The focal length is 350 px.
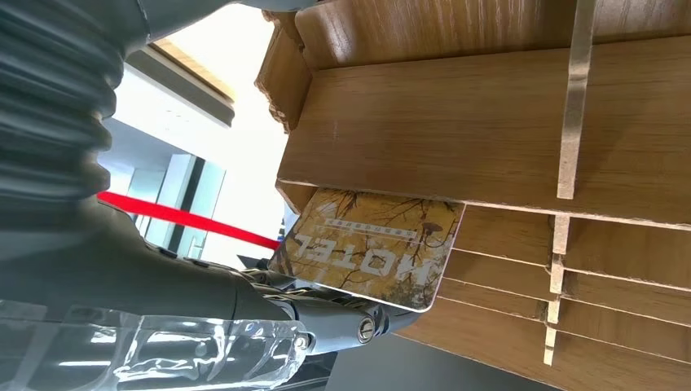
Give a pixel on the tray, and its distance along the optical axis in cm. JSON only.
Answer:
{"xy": [489, 121], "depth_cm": 10.9}

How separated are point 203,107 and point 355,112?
17.6 cm

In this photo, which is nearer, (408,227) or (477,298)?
(408,227)

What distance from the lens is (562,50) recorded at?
0.105 m

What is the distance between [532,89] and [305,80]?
0.089 metres

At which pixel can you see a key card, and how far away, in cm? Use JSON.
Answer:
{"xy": [367, 244], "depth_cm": 10.8}

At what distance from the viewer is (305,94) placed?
0.502 ft

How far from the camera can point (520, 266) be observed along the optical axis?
0.141m

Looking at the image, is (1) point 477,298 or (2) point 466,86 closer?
(2) point 466,86

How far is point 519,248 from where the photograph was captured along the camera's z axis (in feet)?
0.404

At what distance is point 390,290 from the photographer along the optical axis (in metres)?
0.094

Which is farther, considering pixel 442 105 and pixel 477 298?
pixel 477 298

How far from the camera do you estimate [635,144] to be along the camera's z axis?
0.088 m

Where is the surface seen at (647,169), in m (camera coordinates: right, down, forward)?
(0.075, -0.008, 0.086)

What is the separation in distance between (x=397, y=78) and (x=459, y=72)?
0.89 inches

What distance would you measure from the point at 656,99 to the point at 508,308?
10.0 cm

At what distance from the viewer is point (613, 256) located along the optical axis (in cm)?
10.4

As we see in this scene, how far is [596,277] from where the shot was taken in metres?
0.124

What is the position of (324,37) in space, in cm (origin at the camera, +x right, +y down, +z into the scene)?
(-0.8, -6.3, 13.7)
